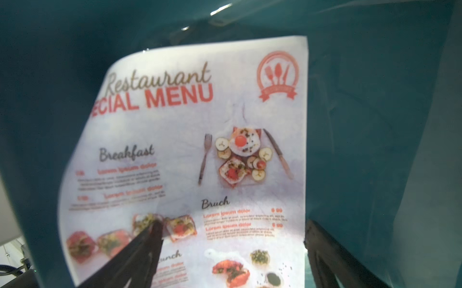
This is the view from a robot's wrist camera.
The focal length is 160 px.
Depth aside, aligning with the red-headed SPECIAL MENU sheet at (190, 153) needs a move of 2 cm to the left and 4 cm up.
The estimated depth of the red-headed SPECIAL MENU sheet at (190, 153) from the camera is 9 cm.
